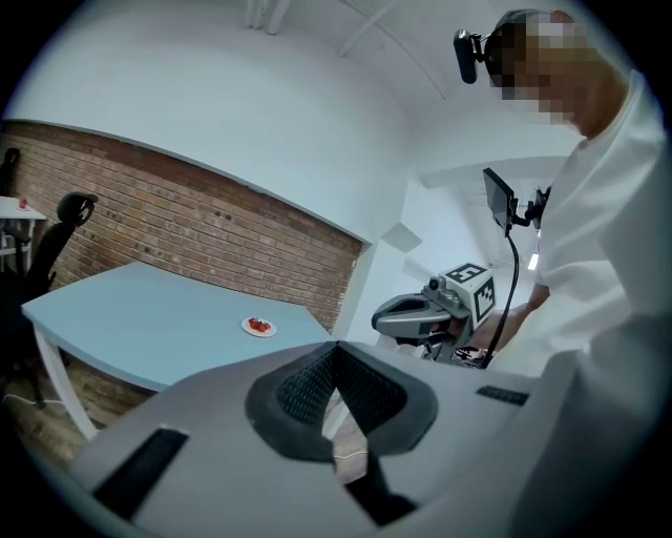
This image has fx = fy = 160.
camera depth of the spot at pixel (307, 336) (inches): 28.3
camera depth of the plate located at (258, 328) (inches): 23.7
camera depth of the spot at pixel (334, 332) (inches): 53.1
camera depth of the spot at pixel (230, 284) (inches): 35.2
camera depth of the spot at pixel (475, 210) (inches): 91.4
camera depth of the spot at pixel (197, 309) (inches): 20.8
